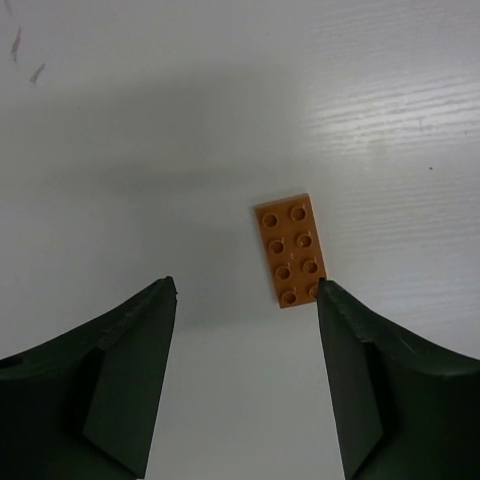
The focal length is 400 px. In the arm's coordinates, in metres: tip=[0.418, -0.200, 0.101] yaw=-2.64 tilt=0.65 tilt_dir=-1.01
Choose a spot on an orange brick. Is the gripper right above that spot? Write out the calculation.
Orange brick: pixel (292, 250)
Where the gripper would land: (257, 236)
Gap right in the image ~ 0.021 m
Gap up in the image ~ -0.007 m
Image right, in the arm's axes = (cos(yaw), sin(yaw)) = (cos(-2.64), sin(-2.64)) = (-0.877, -0.481)
Image up, in the arm's axes = (-sin(yaw), cos(yaw)) = (0.481, -0.877)
Move = gap right * image right + gap up * image up = 0.021 * (-0.877, -0.481) + (-0.007) * (0.481, -0.877) = (-0.022, -0.004) m
Goal = tip + move = (0.418, -0.200) + (-0.022, -0.004) = (0.396, -0.204) m
Distance to move = sqrt((-0.022)**2 + (-0.004)**2) = 0.022 m
Lined up (within 0.02 m)? 0.022 >= 0.02, so no
